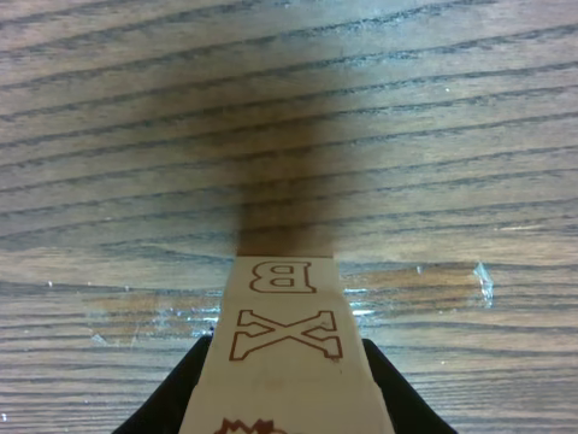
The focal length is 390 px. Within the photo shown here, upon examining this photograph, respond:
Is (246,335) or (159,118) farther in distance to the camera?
(159,118)

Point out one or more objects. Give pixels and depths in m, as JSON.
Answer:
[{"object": "table", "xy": [542, 121], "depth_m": 0.108}, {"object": "tower", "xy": [283, 332], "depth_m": 0.079}]

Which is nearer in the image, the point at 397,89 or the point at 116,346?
the point at 397,89

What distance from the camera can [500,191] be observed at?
114 millimetres

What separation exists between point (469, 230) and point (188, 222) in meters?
0.09

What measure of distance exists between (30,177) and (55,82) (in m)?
0.03

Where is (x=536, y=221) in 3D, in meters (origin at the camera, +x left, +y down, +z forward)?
(-0.076, 0.001, 0.117)

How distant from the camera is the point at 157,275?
12.4cm

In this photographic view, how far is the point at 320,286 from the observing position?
10.0 centimetres

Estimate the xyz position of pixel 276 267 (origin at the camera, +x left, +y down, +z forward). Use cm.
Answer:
(0.4, 1.4, 11.3)

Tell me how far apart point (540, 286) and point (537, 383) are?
0.04m

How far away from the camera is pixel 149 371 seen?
0.14 metres

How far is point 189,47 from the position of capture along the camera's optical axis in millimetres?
103

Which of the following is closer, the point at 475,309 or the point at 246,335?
the point at 246,335

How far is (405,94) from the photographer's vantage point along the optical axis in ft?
0.35

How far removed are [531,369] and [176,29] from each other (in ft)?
0.51

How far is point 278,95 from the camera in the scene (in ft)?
0.35

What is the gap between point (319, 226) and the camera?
0.388 feet
